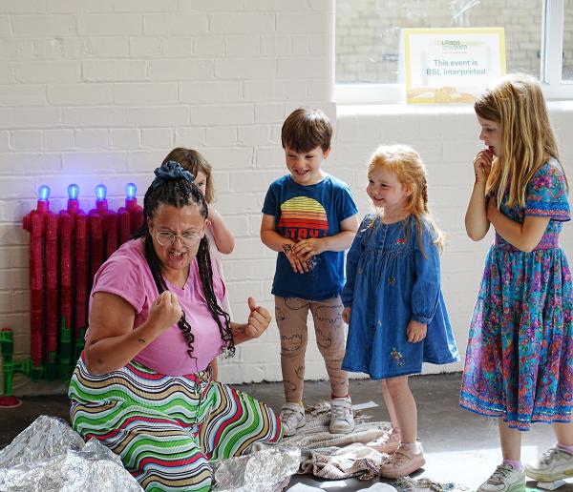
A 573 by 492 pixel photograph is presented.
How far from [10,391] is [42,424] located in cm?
96

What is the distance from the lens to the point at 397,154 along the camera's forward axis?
3.01 metres

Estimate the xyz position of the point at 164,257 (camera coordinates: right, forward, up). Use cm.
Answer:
(-37, 277, -4)

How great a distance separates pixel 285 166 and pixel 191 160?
581 mm

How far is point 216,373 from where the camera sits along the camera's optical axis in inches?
139

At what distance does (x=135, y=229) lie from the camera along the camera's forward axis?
3697mm

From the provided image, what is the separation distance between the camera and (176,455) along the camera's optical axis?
8.83 ft

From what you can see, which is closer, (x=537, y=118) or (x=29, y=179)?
(x=537, y=118)

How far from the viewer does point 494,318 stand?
2881mm

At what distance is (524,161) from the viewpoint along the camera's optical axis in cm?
278

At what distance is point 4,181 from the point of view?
371cm

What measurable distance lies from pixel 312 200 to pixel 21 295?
131cm

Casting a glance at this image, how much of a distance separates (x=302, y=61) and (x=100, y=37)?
82 cm

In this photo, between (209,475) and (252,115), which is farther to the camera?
(252,115)

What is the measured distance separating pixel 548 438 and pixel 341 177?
4.40ft

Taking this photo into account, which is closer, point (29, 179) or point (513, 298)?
point (513, 298)

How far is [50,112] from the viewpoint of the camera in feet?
12.1

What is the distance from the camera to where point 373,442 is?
10.9 ft

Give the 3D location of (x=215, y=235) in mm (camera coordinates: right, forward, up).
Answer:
(-270, 3506, 38)

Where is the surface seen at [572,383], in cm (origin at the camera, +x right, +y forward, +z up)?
(88, 283, -42)

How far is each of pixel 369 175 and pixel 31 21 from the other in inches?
60.8
